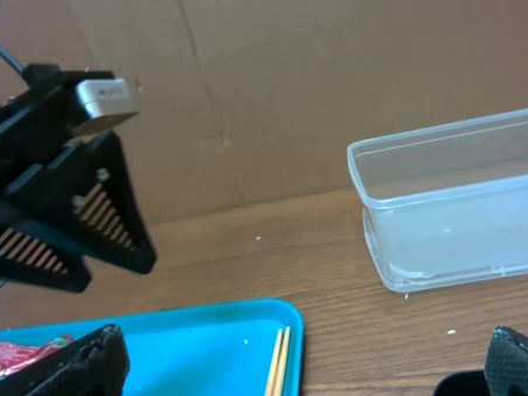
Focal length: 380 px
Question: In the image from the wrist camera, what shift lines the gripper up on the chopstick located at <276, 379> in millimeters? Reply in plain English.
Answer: It needs 24mm to the left and 182mm down.

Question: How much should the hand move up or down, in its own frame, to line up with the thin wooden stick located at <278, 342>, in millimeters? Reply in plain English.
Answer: Move 181mm down.

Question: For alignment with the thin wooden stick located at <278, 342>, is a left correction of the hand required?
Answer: yep

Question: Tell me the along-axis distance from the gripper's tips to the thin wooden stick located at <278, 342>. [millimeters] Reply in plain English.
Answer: Looks like 188mm.

